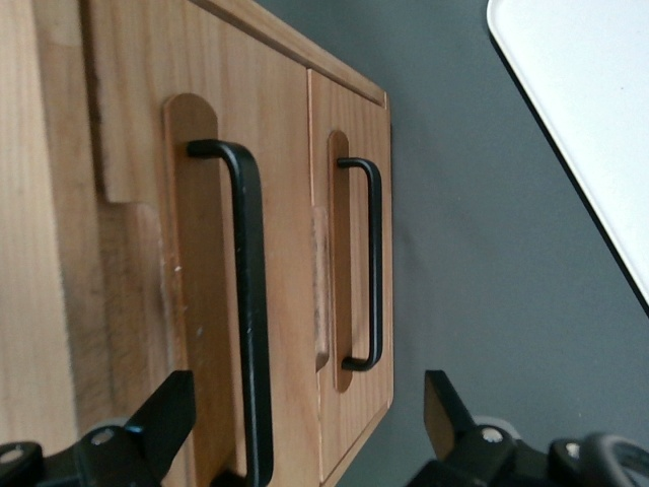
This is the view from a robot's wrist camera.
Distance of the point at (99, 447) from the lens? 96 millimetres.
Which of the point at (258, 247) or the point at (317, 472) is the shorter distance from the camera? The point at (258, 247).
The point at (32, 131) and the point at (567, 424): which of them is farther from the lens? The point at (567, 424).
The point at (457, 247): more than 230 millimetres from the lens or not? Yes.
